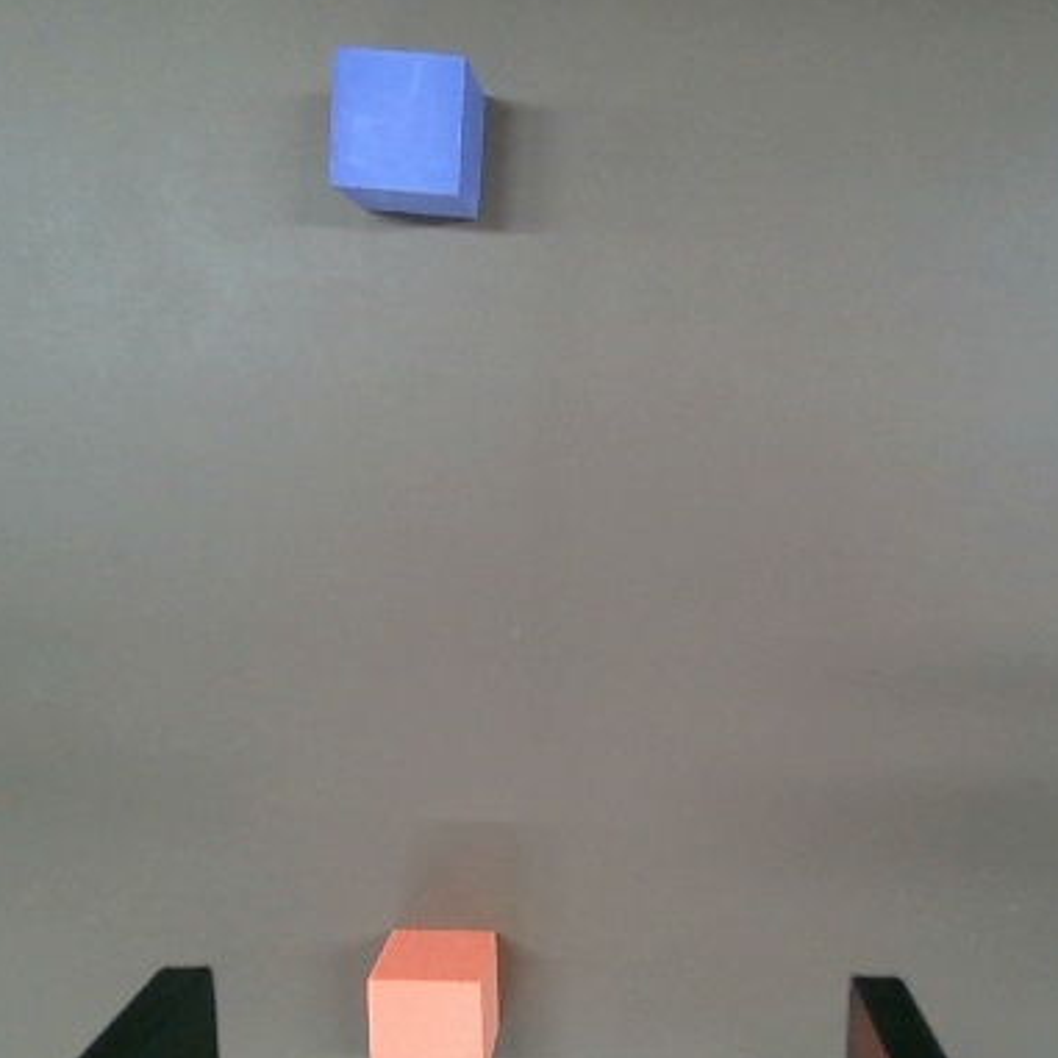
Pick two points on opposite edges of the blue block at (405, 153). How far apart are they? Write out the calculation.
Physical size ~ 6.8 cm
Opposite edges: (402, 212), (411, 54)
Size in pixels = sqrt((411 - 402)**2 + (212 - 54)**2) = 158 px
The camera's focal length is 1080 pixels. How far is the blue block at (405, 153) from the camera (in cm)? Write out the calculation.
Depth = focal length * physical size / size in pixels = 1080 * 6.8 / 158 = 46.5 cm
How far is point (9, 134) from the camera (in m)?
0.541
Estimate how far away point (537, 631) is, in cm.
58.1
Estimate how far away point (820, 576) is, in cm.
57.3
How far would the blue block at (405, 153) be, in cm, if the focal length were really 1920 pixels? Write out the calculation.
Depth = focal length * physical size / size in pixels = 1920 * 6.8 / 158 = 82.6 cm
